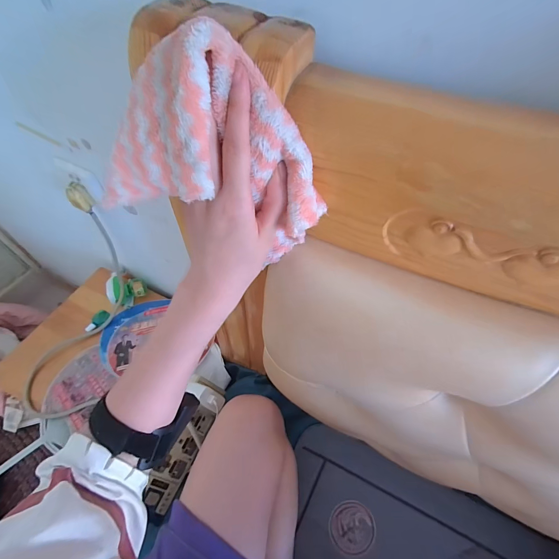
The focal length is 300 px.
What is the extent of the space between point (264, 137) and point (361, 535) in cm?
62.4

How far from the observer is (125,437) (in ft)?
0.801

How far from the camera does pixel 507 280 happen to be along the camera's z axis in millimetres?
208

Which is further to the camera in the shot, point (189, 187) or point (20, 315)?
point (20, 315)

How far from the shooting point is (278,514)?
1.497 ft

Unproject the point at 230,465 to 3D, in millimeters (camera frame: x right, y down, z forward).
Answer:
(-74, 284, 466)

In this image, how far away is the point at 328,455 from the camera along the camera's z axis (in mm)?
556

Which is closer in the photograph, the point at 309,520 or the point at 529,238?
the point at 529,238

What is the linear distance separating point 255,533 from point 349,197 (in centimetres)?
48.3

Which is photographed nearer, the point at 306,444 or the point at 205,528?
the point at 205,528

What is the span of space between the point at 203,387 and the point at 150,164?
43.6 cm

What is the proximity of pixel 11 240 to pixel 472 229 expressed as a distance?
4.581ft

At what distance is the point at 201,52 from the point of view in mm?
148

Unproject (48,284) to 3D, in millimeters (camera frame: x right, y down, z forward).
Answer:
(-948, 19, 1251)

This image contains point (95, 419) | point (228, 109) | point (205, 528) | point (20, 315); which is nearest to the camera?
point (228, 109)

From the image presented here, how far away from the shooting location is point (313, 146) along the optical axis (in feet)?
0.642

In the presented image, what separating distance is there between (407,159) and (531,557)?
2.216 ft

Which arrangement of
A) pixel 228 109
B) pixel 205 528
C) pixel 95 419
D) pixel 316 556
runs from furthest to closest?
pixel 316 556
pixel 205 528
pixel 95 419
pixel 228 109

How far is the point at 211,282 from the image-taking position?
233 millimetres

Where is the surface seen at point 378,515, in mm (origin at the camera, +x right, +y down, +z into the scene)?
(169, 401, 518)

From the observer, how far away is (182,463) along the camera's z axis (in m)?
0.559

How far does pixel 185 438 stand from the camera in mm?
566

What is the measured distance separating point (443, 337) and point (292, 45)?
0.211 metres
